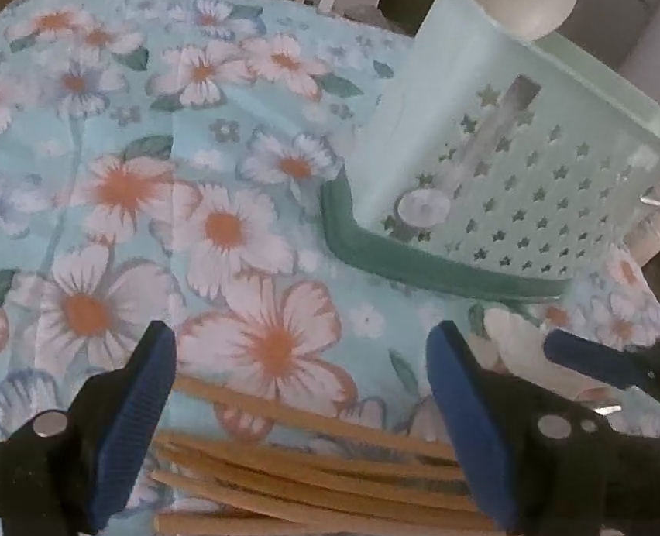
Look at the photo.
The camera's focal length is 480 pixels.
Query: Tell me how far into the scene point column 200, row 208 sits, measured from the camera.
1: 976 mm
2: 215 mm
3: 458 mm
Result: 2
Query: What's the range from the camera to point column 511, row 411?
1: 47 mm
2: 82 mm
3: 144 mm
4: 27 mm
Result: 2
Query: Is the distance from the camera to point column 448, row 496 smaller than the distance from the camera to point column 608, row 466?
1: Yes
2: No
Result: 2
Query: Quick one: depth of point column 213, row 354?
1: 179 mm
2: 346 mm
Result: 1
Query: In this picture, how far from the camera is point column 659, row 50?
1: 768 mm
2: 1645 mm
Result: 2
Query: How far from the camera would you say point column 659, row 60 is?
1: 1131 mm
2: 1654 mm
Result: 2
